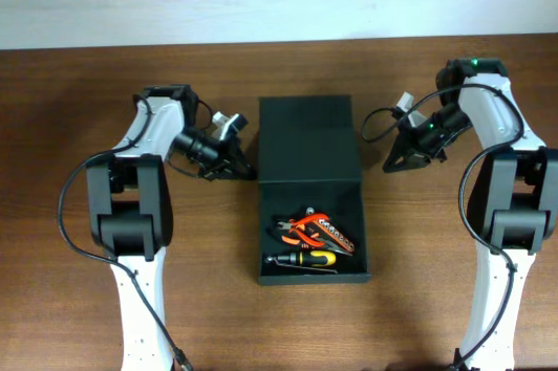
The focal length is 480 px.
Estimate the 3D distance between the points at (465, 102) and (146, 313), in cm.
55.8
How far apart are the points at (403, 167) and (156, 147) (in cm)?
46.2
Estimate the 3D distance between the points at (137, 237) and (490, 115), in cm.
49.8
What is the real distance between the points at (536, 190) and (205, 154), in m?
0.54
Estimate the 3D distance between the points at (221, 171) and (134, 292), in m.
0.32
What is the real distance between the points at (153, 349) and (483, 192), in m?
0.49
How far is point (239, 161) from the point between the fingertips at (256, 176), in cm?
4.5
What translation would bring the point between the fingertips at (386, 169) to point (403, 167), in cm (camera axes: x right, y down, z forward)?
2.3, -0.2, -4.2
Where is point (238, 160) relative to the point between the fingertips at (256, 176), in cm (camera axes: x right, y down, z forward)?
-3.4, -3.0, -1.4
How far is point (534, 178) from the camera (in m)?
0.62
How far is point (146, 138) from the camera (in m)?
0.66
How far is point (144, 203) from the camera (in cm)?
60.7
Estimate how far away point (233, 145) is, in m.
0.88
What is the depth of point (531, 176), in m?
0.62
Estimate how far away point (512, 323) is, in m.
0.65
